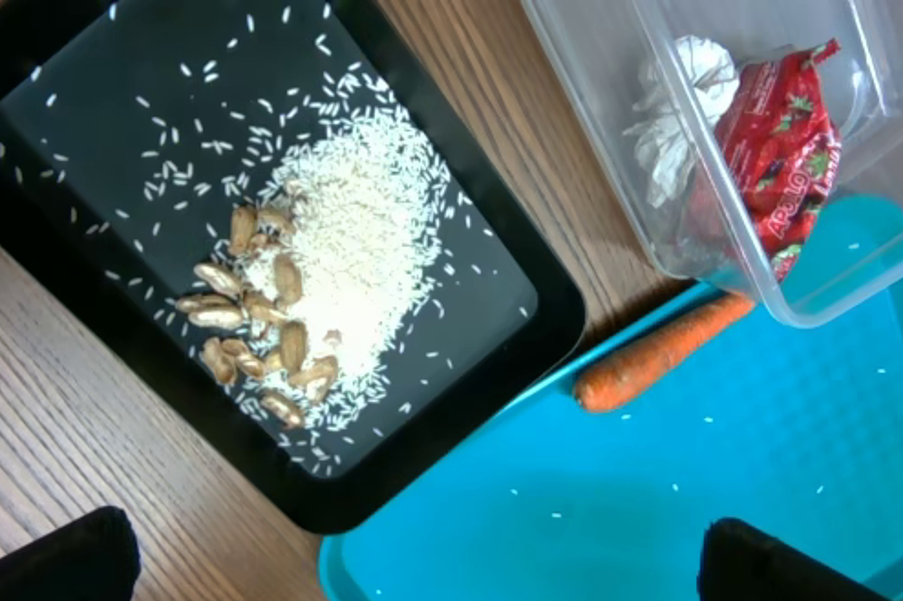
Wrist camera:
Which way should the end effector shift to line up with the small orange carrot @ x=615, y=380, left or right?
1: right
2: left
1
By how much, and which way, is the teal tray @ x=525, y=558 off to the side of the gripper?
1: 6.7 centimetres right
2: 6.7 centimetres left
1
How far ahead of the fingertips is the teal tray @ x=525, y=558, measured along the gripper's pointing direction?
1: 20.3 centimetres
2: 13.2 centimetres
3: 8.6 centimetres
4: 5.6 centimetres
1
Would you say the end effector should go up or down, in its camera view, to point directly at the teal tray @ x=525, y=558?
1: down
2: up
1
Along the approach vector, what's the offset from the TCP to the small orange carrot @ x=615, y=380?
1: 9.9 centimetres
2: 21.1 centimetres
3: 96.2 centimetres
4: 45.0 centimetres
2
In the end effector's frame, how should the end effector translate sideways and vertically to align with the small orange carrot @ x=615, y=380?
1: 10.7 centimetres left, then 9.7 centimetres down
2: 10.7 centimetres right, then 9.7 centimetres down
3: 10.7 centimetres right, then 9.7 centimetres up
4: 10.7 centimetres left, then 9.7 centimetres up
2
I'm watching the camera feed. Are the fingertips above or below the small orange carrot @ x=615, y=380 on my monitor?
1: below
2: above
1
